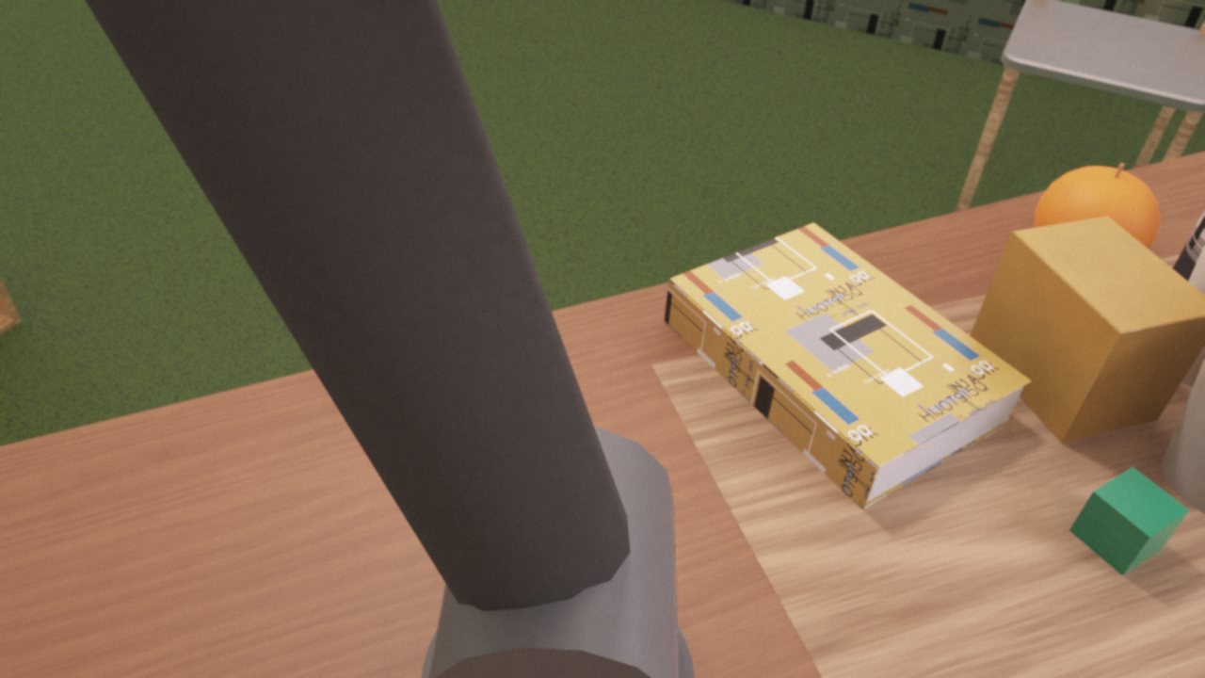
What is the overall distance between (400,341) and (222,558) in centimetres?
29.7

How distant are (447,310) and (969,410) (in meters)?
0.378

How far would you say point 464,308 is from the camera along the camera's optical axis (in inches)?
8.99

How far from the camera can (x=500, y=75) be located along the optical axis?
114.61 inches

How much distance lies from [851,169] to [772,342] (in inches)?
85.25

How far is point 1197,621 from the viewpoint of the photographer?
46.0 centimetres

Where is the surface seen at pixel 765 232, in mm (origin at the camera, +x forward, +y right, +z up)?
(2336, 409, 267)

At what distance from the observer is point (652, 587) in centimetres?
32.4

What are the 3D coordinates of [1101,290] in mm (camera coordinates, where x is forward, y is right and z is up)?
(515, 276, 27)

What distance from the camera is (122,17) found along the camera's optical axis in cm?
17.7

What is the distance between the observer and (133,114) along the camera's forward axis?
2641 millimetres

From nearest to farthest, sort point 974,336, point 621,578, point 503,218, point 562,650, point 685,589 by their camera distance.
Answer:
point 503,218 → point 562,650 → point 621,578 → point 685,589 → point 974,336

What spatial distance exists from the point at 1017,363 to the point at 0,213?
2.427 m

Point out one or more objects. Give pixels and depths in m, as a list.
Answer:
- book (843, 360): 0.541 m
- cube (1128, 520): 0.464 m

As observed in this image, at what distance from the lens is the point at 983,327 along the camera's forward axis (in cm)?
59.6

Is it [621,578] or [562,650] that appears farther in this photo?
[621,578]

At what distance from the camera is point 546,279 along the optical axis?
2.157m

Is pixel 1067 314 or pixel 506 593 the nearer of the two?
pixel 506 593
